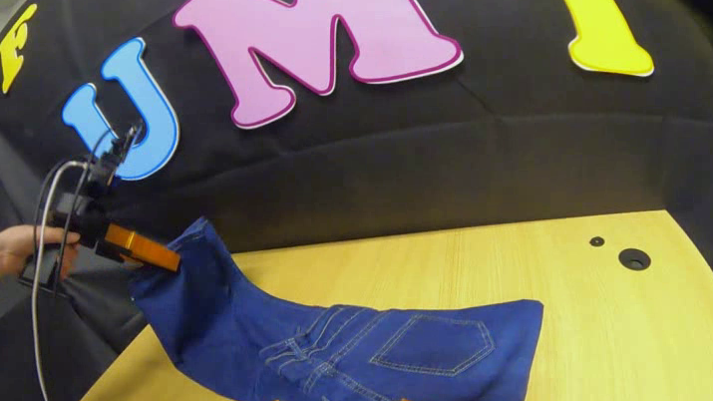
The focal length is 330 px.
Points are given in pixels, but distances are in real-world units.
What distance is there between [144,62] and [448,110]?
21.45 inches

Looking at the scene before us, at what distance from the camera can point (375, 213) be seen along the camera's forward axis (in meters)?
0.59

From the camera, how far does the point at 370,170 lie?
0.53 meters

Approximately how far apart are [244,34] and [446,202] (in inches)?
17.96

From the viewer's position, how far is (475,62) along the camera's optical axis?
0.38 m

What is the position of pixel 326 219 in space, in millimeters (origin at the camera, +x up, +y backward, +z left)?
(-43, -628, 59)

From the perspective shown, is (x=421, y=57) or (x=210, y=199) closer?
(x=421, y=57)

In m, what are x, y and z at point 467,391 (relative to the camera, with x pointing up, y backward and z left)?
(-0.205, -0.249, -0.117)

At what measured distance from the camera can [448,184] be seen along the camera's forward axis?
51.4 cm

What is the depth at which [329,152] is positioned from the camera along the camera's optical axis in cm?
52.4

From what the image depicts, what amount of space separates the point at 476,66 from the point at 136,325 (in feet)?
4.16

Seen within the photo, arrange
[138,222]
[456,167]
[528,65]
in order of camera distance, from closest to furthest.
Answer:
[528,65], [456,167], [138,222]

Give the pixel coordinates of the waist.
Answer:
(507, 368)

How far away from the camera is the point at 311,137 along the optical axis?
51.1 centimetres

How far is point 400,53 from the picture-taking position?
1.302ft

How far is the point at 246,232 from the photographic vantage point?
2.235 ft

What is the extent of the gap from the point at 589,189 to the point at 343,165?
424 millimetres

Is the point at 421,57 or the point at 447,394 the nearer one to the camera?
the point at 447,394
